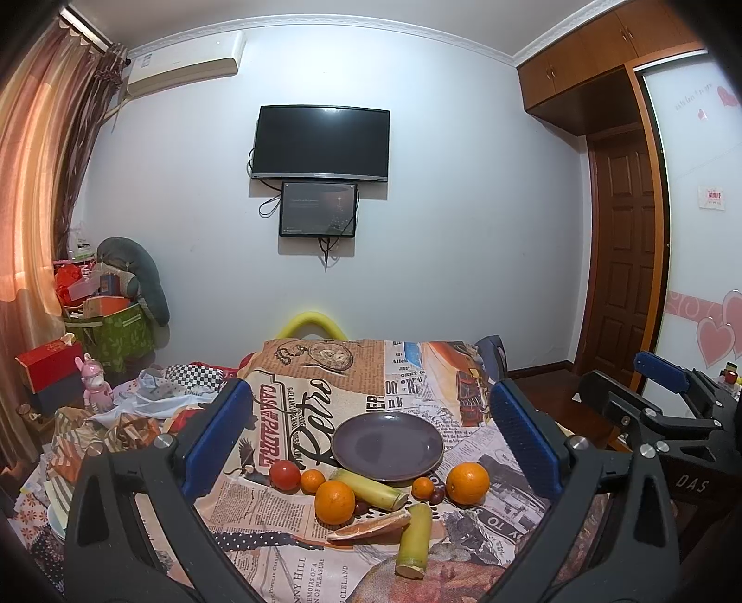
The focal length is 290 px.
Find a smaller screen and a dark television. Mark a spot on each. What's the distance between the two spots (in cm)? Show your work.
Smaller screen: pixel (318, 210), depth: about 139.2 cm
Dark television: pixel (320, 140), depth: about 132.7 cm
Gap across the image: about 38.6 cm
Depth gap = 139.2 - 132.7 = 6.5 cm
Straight-line distance = sqrt(gap across the image^2 + depth gap^2) = sqrt(38.6^2 + 6.5^2) = 39.1 cm
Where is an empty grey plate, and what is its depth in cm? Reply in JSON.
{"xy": [386, 445], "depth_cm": 45.9}
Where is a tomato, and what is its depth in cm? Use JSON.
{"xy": [283, 473], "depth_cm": 34.0}
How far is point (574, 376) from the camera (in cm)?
189.2
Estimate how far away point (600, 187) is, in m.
1.596
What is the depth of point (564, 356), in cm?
204.6
